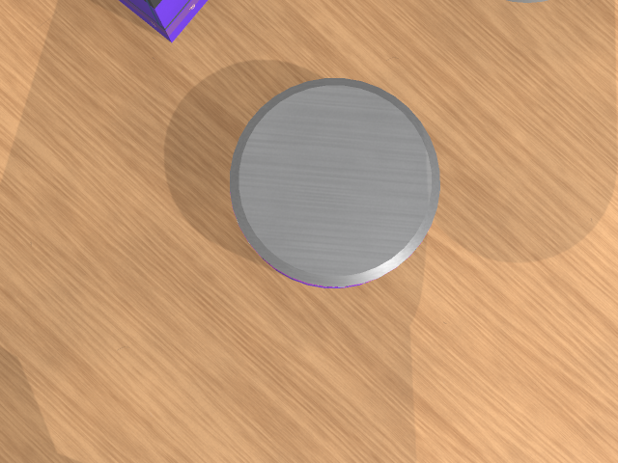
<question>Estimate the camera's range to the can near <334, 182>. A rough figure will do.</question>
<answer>About 37 cm from the camera.</answer>
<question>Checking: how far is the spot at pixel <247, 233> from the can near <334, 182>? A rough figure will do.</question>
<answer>Around 4 cm.</answer>
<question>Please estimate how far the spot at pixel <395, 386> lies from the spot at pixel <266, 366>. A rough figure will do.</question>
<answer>About 6 cm, straight-line.</answer>
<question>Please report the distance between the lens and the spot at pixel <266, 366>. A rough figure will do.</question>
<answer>That's 39 cm.</answer>
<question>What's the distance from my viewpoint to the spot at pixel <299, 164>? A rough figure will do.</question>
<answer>It's about 37 cm away.</answer>
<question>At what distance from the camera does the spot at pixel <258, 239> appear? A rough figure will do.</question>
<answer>I'd estimate 36 cm.</answer>
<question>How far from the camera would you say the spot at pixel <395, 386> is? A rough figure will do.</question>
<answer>Somewhere near 39 cm.</answer>
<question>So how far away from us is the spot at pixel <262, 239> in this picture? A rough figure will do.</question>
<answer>Roughly 36 cm from the viewpoint.</answer>
